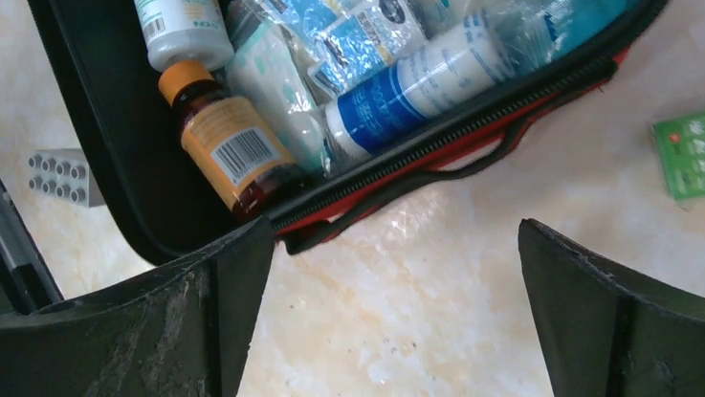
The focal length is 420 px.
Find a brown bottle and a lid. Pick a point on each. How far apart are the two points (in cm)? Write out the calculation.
Brown bottle: pixel (237, 152), depth ≈ 21.1 cm
Lid: pixel (187, 72), depth ≈ 23.0 cm
Gap across the image ≈ 5.8 cm
Depth gap = 23.0 - 21.1 = 1.9 cm
Distance = √(gap across the image² + depth gap²) = √(5.8² + 1.9²) = 6.1 cm
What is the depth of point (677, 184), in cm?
17.2
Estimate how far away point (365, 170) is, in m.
0.149
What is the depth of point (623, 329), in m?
0.080
